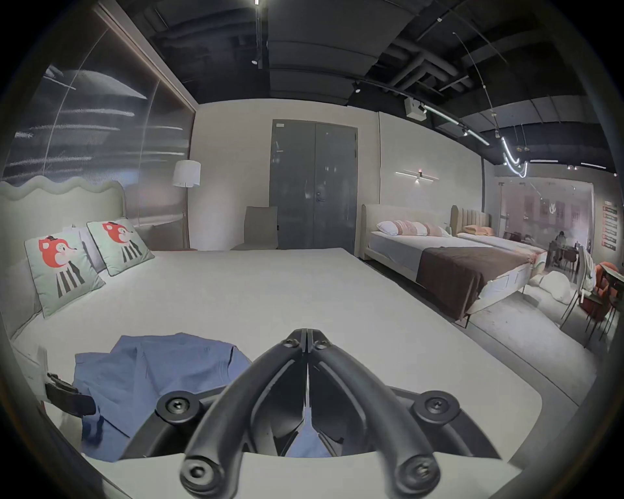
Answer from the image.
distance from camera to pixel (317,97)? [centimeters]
239.8 cm
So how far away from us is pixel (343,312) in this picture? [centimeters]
54.8 cm
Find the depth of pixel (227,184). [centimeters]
258.9 cm
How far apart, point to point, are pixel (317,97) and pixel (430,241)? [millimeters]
2858 mm
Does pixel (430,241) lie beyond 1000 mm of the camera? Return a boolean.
true
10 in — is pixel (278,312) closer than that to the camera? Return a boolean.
false
